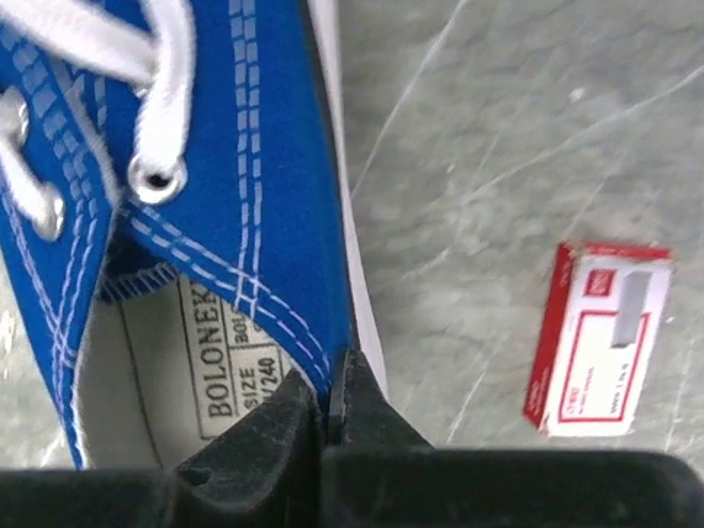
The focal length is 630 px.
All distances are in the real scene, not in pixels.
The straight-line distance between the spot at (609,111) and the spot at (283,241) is 13.9 cm.
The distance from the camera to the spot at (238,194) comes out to 12.4 cm.
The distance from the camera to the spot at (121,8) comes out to 11.7 cm.
